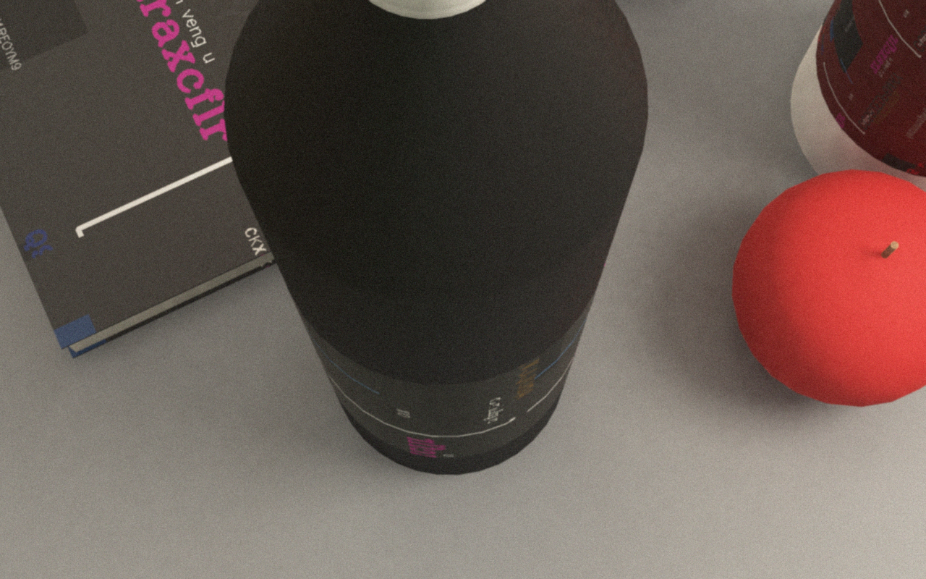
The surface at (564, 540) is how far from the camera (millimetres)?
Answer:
The camera's distance to the surface at (564, 540) comes out to 480 mm.
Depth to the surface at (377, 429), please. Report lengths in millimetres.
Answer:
The distance between the lens and the surface at (377, 429) is 432 mm.
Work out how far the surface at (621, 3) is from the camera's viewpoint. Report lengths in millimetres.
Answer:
The camera sees the surface at (621, 3) at a depth of 540 mm.
